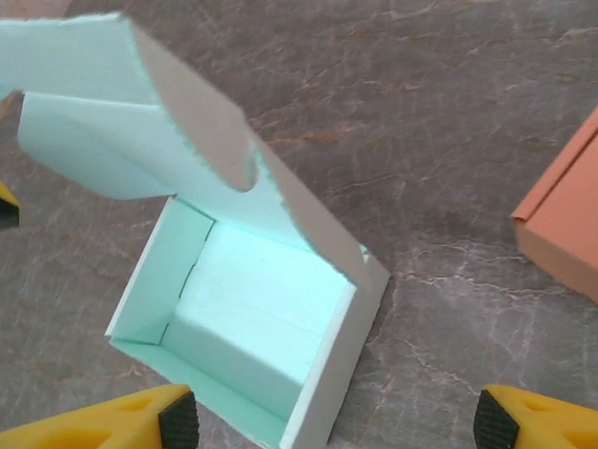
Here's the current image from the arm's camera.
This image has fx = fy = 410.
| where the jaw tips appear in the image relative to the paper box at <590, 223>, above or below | Below. |
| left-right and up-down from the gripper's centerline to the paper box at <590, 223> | Right by 10.0 cm, then up by 1.1 cm. |
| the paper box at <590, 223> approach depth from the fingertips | 8.0 cm. |
